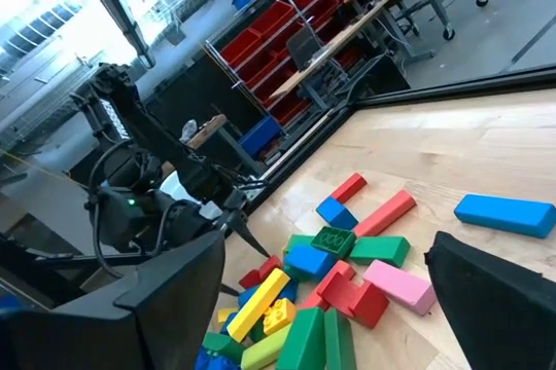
the green block at column 384, row 248 in-plane gripper correction (cm; use signs: + is right and up) ... (7.5, -11.8)
the blue block at column 526, row 217 horizontal side vs hand ... right
the red block at column 401, row 204 left-right offset from the fingertips (cm; positive means right) ... 10.4
jaw tips to the green block at column 384, row 248 forward along the approach axis (cm) ... 19.4
